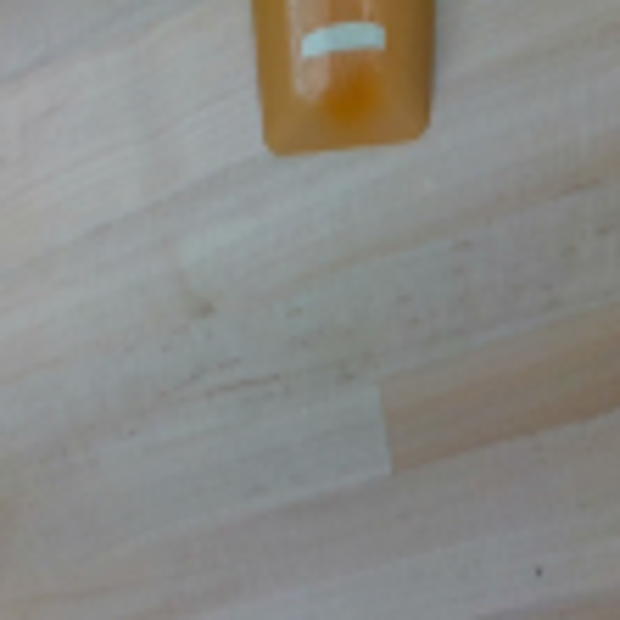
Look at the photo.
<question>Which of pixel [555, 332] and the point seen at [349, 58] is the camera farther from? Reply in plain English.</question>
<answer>Pixel [555, 332] sits farther back.</answer>
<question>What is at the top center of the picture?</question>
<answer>A shiny orange object with rounded corners</answer>
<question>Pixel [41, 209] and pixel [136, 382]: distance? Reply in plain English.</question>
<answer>It's about 2.2in.</answer>
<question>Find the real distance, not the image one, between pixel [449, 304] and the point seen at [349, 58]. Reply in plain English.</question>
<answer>They're about 3.4in apart.</answer>
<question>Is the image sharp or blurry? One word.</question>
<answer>Blurry</answer>
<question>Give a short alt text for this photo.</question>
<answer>Orange object on a pale wooden surface</answer>
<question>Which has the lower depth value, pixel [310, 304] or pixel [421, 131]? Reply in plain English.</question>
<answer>pixel [421, 131]</answer>
